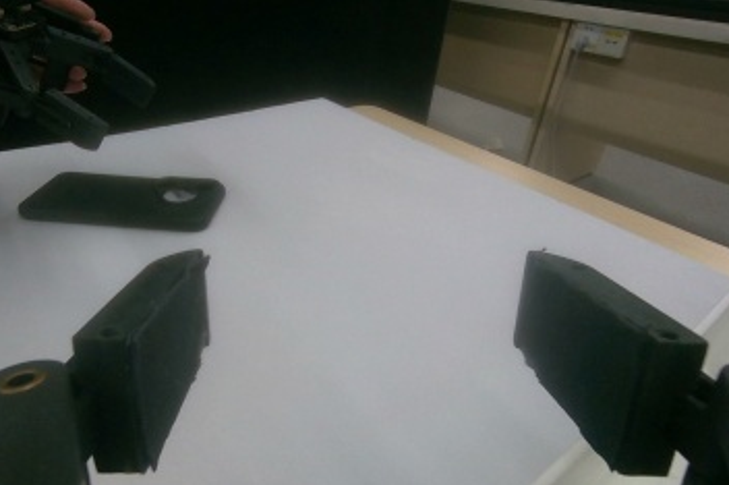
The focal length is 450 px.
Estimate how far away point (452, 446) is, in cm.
21.6
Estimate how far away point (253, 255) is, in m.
0.346
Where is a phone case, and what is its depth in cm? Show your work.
Position in the image: (123, 202)
Opposite edges: (30, 194), (218, 206)
Apparent size = √((218 − 30)² + (206 − 194)²) = 188 px
True size ≈ 16.9 cm
Distance = focal length × true size / apparent size = 450 × 16.9 / 188 = 40.5 cm
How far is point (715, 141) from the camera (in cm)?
130.0
